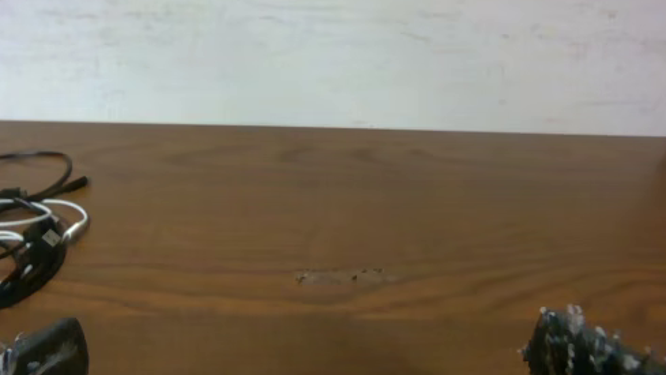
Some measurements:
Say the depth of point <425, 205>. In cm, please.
Approx. 46.5 cm.
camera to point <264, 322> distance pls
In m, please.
Approx. 0.311 m.
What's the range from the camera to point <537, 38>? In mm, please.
Approx. 587 mm.
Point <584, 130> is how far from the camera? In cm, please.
Approx. 65.8 cm.
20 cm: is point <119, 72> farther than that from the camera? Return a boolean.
True
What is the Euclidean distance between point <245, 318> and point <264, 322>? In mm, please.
Approx. 14 mm.
